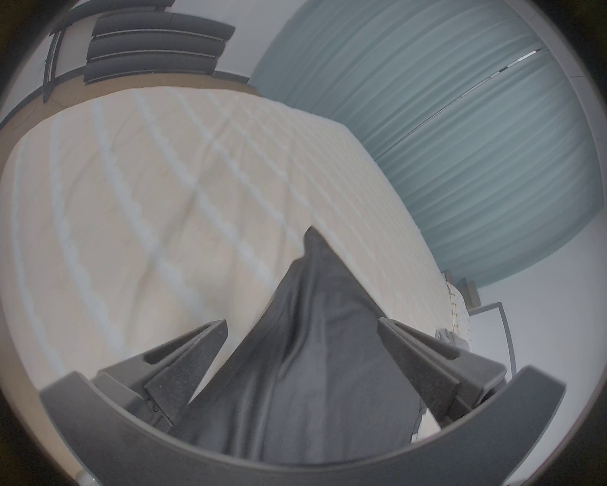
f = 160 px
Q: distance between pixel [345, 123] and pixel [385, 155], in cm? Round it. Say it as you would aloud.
forty-three centimetres

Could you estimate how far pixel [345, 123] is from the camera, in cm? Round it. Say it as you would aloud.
one hundred seventeen centimetres

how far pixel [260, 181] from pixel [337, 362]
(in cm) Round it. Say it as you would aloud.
twenty-eight centimetres

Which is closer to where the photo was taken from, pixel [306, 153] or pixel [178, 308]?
pixel [178, 308]

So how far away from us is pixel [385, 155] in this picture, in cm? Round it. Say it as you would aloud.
one hundred fifteen centimetres

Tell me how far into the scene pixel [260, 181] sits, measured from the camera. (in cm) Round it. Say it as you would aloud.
twenty-four centimetres

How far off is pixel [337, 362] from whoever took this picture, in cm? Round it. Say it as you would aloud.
nineteen centimetres

